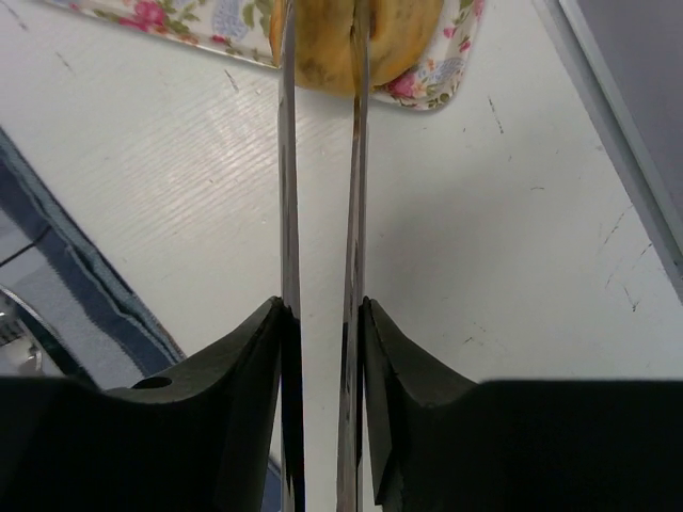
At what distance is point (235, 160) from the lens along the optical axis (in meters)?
0.274

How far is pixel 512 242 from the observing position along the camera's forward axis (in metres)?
0.293

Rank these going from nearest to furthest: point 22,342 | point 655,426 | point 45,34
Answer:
point 655,426 → point 45,34 → point 22,342

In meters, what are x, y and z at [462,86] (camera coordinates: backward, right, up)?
(-0.272, 0.079, 0.115)

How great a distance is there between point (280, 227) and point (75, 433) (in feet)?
0.828

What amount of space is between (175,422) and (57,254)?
0.287m

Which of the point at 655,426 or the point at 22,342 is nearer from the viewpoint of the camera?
the point at 655,426

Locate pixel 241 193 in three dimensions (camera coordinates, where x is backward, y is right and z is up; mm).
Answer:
(-279, -67, 46)

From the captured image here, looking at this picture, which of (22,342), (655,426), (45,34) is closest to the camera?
(655,426)

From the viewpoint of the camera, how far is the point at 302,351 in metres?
0.303

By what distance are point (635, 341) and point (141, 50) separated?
1.314ft

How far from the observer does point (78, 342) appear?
11.41 inches

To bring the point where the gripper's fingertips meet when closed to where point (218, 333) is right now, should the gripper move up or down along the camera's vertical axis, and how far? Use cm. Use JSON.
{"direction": "down", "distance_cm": 3.4}

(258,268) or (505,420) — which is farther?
(258,268)

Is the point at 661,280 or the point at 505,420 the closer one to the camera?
the point at 505,420

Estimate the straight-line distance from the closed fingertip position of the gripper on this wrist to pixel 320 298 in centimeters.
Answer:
14.6

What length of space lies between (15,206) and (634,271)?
16.93 inches

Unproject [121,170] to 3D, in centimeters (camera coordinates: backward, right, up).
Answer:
(-27.1, -14.5, 6.0)

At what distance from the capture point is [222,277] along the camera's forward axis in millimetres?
289

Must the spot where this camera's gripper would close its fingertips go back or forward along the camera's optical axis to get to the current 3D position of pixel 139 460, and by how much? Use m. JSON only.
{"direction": "back", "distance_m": 0.103}

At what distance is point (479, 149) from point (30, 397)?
287mm

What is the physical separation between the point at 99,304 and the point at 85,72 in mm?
151

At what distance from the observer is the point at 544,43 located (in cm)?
26.9

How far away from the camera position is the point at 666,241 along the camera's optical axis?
30.3cm

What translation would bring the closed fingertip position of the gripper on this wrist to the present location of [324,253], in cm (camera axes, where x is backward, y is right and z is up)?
(-14.0, -0.5, 2.3)

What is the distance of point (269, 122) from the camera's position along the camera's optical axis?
27.1 cm

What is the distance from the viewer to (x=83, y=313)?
28.5 centimetres
